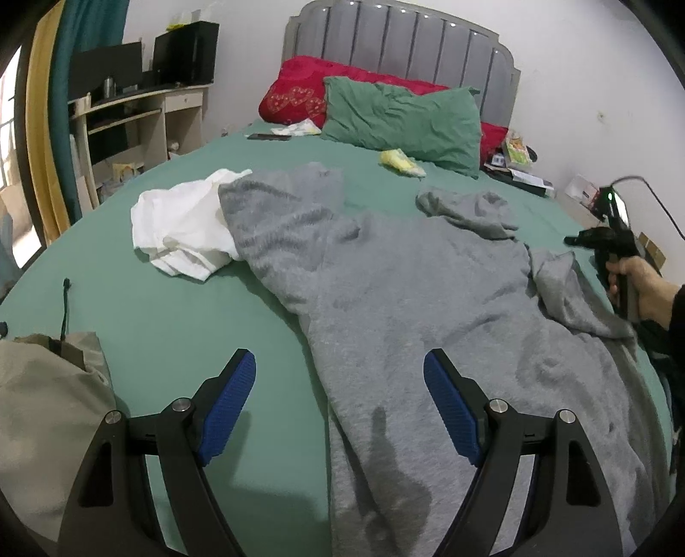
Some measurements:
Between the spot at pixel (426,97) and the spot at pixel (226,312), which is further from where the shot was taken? My answer is the spot at pixel (426,97).
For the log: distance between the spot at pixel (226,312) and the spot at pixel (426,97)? About 38.4 inches.
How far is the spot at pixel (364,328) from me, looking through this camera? That's 8.2 inches.
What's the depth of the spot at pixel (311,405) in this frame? Estimated at 6.9 inches.
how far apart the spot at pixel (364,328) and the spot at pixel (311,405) Estimated: 2.9 inches.
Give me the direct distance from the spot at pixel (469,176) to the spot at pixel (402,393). Just about 34.2 inches.
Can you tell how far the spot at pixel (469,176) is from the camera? Roughly 31.4 inches from the viewpoint.
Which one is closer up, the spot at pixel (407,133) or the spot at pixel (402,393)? The spot at pixel (402,393), it seems.
